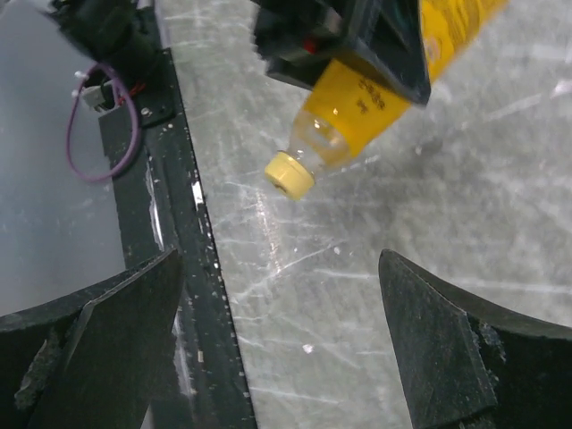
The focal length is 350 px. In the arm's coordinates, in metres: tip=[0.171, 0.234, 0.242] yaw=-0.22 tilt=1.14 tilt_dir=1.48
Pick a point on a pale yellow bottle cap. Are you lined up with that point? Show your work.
Pale yellow bottle cap: pixel (289, 176)
Spot straight below the gripper: (347, 283)
Offset right in the picture ≈ -0.010 m
Offset up in the picture ≈ 0.052 m
Picture right, in the arm's axes = (cos(yaw), sin(yaw)) = (cos(-0.22), sin(-0.22)) = (0.976, -0.218)
Picture up, in the arm's axes = (-sin(yaw), cos(yaw)) = (0.218, 0.976)
Move = offset right × picture right + offset up × picture up = -0.010 × (0.976, -0.218) + 0.052 × (0.218, 0.976) = (0.002, 0.053) m
Target = tip + move = (0.171, 0.234) + (0.002, 0.053) = (0.173, 0.287) m
Length of the move = √(0.002² + 0.053²) = 0.053 m
Lined up (within 0.02 m)? 0.053 ≥ 0.02, so no
